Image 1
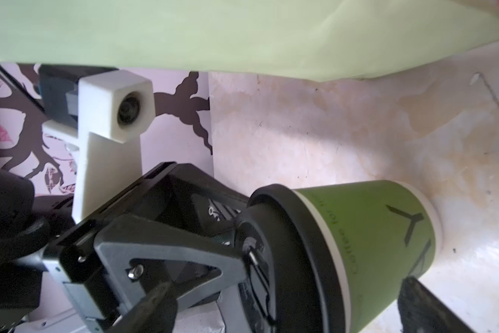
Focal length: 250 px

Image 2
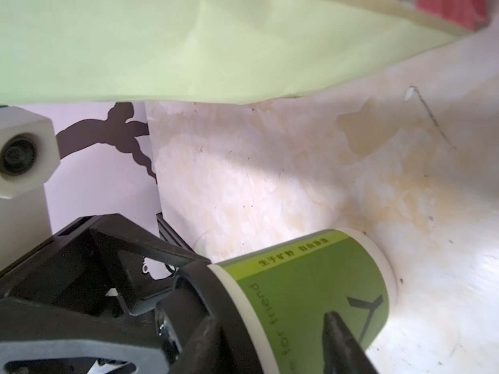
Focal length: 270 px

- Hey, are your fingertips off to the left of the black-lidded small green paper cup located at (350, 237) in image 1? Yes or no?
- yes
